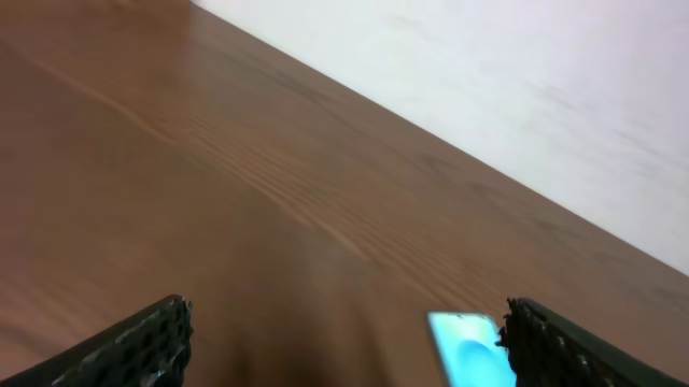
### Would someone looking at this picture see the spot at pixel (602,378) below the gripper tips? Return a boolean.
true

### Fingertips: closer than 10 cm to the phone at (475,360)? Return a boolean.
false

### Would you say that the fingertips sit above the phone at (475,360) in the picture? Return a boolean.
true

